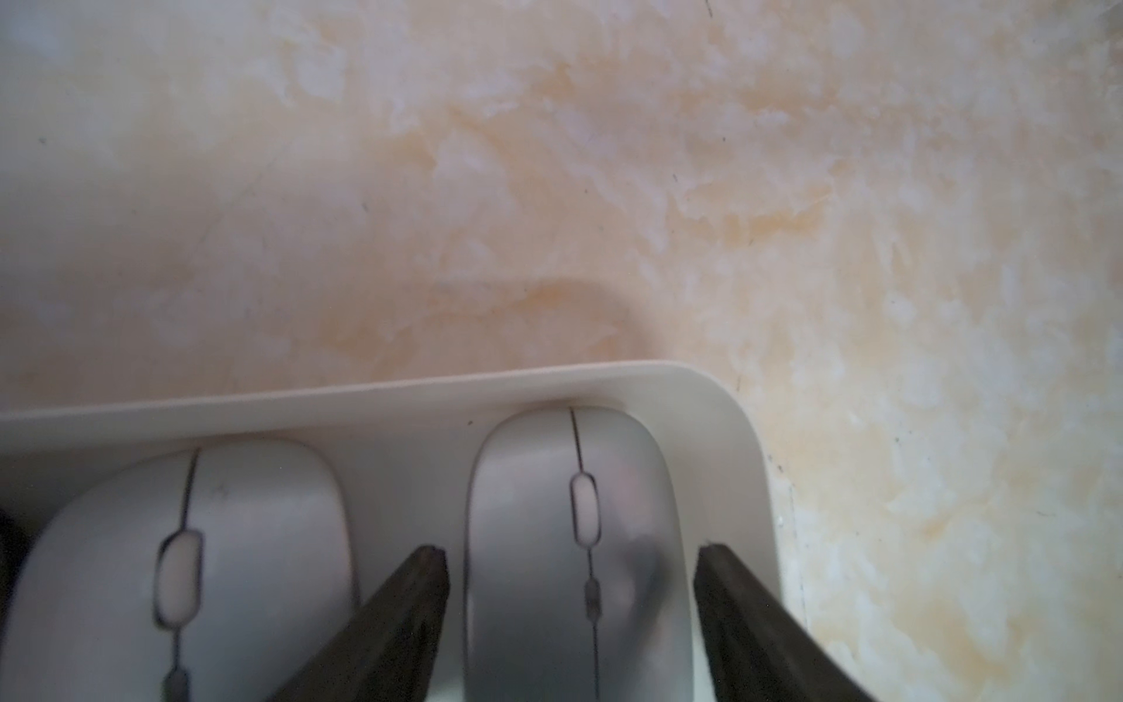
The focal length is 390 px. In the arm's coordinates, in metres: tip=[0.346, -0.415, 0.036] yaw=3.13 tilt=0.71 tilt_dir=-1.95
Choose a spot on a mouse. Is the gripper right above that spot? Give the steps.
Mouse: pixel (185, 588)
Spot straight below the gripper: (543, 543)
Gap right in the image: about -0.076 m
Gap up in the image: about 0.004 m
Image right, in the arm's axes = (cos(yaw), sin(yaw)) = (cos(3.13), sin(3.13)) = (-1.000, 0.012)
Image up, in the arm's axes = (-sin(yaw), cos(yaw)) = (-0.012, -1.000)
Move = gap right * image right + gap up * image up = -0.076 * (-1.000, 0.012) + 0.004 * (-0.012, -1.000) = (0.076, -0.005) m
Goal = tip + move = (0.346, -0.415) + (0.076, -0.005) = (0.422, -0.420) m
Distance to move = sqrt(0.076^2 + (-0.005)^2) = 0.076 m
Lined up (within 0.02 m)? 0.076 >= 0.02, so no
